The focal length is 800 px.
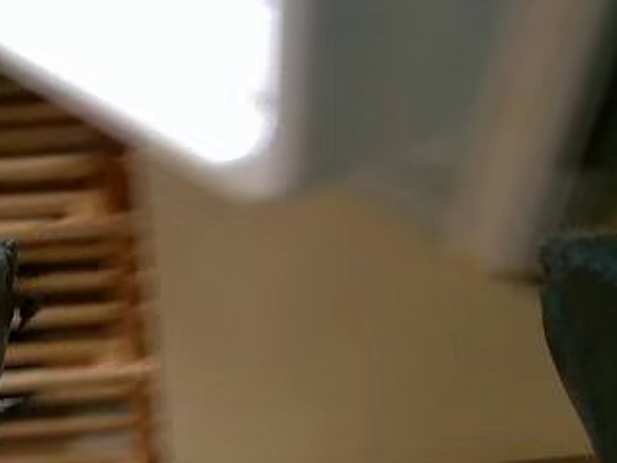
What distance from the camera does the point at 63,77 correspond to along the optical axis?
24.6 cm

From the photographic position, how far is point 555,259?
0.319ft

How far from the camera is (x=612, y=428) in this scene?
0.293 ft

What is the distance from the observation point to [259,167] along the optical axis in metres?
0.215
